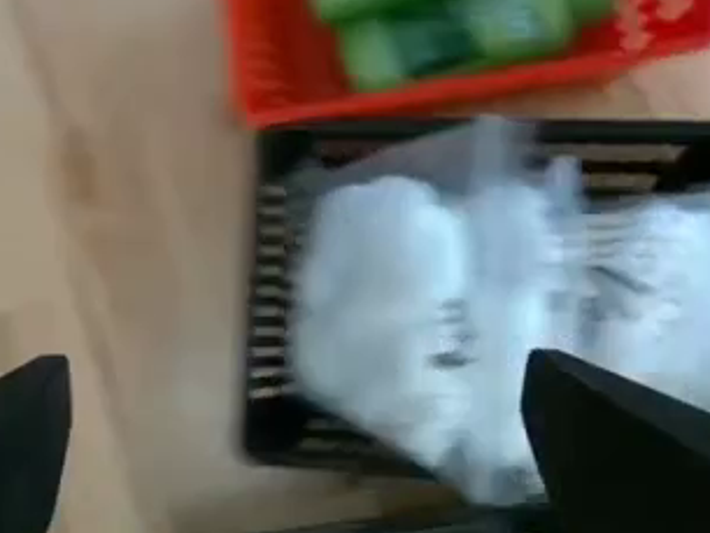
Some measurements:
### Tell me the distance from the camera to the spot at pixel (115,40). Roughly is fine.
Roughly 31 centimeters

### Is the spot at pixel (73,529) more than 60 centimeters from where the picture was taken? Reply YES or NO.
NO

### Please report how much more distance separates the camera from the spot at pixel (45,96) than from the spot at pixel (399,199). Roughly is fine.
Roughly 9 centimeters

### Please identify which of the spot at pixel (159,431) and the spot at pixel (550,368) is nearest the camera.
The spot at pixel (550,368)

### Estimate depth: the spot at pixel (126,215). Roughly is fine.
Roughly 30 centimeters

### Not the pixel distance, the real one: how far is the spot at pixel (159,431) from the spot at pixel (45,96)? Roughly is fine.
Roughly 15 centimeters

